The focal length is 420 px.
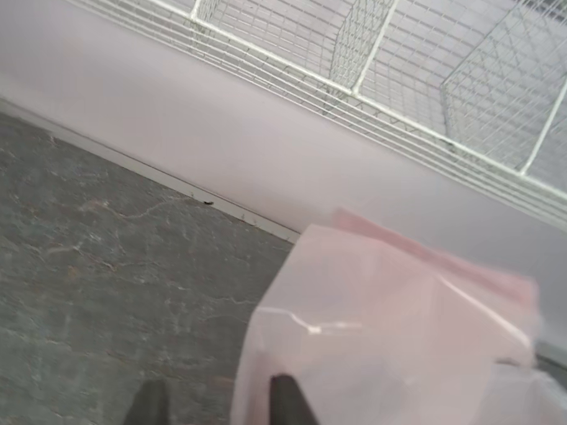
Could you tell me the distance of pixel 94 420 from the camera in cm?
36.9

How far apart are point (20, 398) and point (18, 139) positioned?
11.51 inches

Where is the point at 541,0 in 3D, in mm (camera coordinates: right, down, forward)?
(208, -166, 376)

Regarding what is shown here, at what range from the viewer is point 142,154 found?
0.572 meters

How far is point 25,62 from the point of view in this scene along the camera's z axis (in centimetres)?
48.9

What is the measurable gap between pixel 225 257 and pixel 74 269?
0.592ft

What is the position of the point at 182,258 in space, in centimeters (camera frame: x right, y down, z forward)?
(-12.5, 5.1, 49.9)

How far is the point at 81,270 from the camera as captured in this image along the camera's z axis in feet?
1.419

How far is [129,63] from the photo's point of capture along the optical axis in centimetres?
48.2

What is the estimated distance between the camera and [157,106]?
0.521m

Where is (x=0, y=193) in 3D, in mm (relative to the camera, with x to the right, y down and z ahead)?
(-326, -19, 432)

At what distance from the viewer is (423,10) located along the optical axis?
0.403m

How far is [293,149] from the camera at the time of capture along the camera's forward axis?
0.548 metres

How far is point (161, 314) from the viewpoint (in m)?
0.450

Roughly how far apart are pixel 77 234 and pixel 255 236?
227mm
